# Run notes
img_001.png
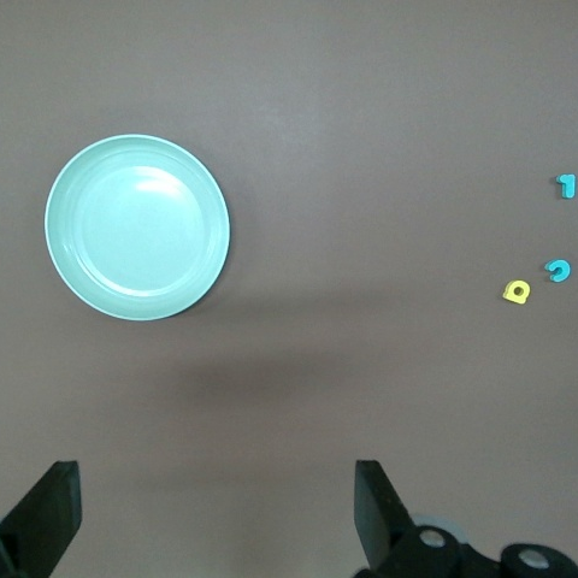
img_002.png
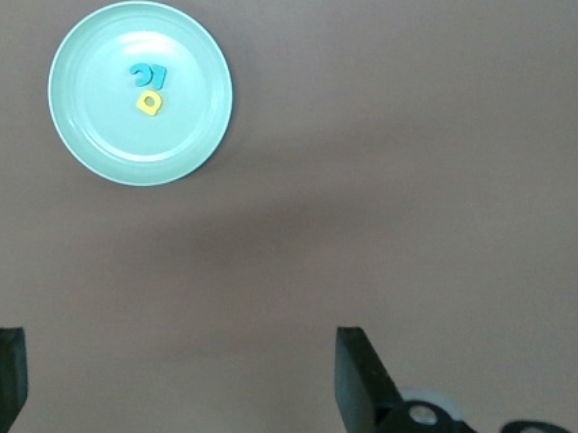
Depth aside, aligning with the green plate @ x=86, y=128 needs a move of 134mm left and 38mm up.
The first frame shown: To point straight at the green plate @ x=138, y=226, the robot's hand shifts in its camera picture up.
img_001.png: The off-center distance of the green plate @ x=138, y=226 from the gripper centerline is 112mm left.
